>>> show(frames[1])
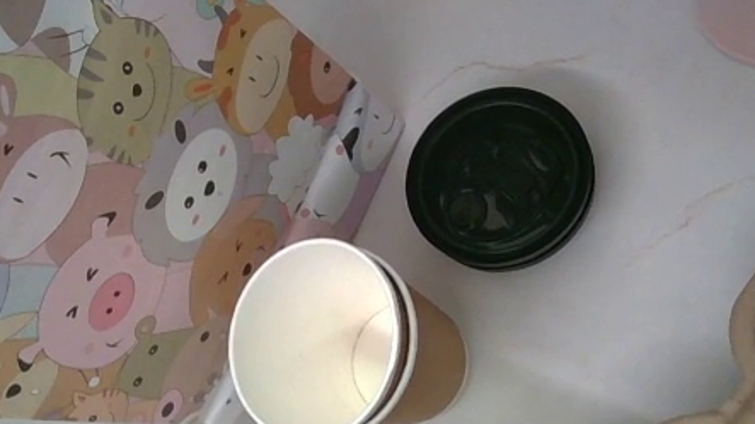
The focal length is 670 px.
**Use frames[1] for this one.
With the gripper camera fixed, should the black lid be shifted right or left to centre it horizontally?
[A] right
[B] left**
[B]

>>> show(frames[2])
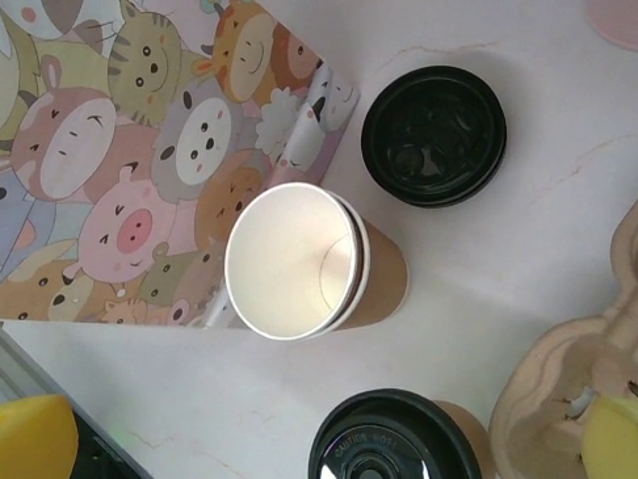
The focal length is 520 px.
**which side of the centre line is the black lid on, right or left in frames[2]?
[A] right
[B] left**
[A]

